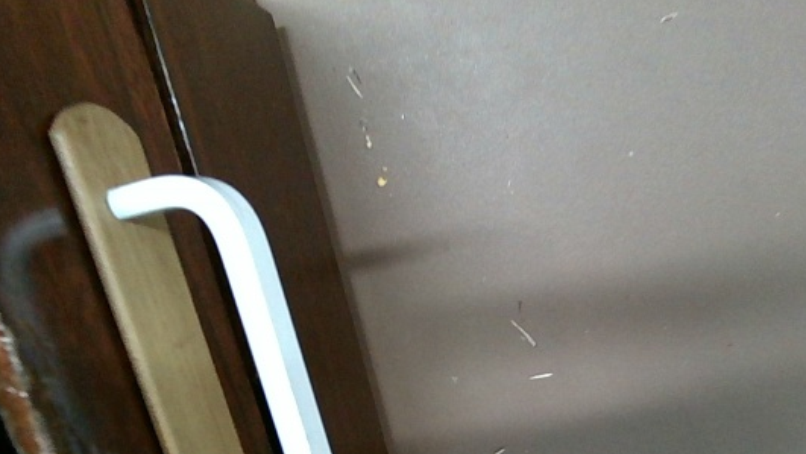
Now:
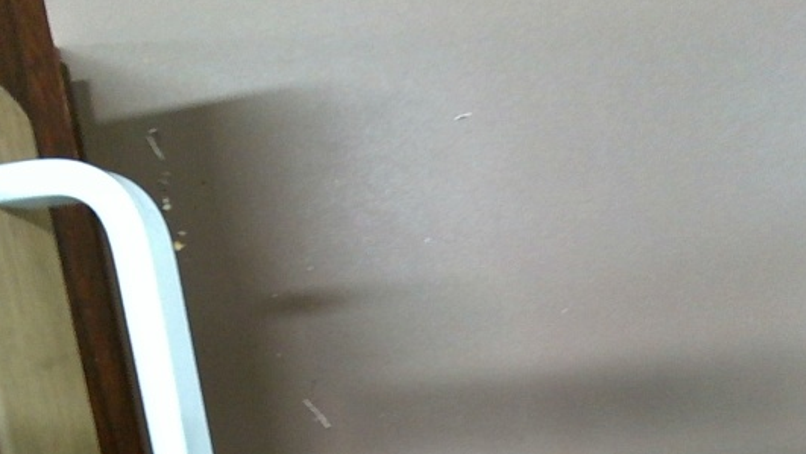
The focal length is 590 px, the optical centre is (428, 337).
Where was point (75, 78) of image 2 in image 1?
[277, 24]
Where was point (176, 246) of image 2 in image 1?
[380, 182]
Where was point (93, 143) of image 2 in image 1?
[296, 89]
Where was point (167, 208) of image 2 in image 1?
[369, 146]
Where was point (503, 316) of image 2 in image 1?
[712, 225]
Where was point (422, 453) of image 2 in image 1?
[628, 365]
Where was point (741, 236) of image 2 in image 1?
out of view
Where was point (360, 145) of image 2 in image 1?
[559, 60]
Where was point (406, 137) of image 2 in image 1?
[607, 47]
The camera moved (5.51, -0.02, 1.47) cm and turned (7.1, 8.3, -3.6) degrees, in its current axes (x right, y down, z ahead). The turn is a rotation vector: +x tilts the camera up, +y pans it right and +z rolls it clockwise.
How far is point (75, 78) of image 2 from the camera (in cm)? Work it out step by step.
Match in image 1: (277, 24)
Lens distortion: small
Corrected for the turn = (277, 24) rotated by (-7.1, -8.3, 3.6) degrees = (211, 90)
Parallax in x = 211 - 75 = 136 px
Pixels from centre = 211 - 428 = -217 px
Depth = (focal length * move right - pixels from centre * move ahead) / parallax = (590 * 5.51 - (-217) * 1.47) / 136 = (3250.9 - (-318.99)) / 136 = 3569.89 / 136 = 26.2 cm
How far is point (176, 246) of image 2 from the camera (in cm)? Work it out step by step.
Match in image 1: (380, 182)
Lens distortion: small
Corrected for the turn = (380, 182) rotated by (-7.1, -8.3, 3.6) degrees = (302, 250)
Parallax in x = 302 - 176 = 126 px
Pixels from centre = 302 - 428 = -126 px
Depth = (focal length * move right - pixels from centre * move ahead) / parallax = (590 * 5.51 - (-126) * 1.47) / 126 = (3250.9 - (-185.22)) / 126 = 3436.12 / 126 = 27.3 cm
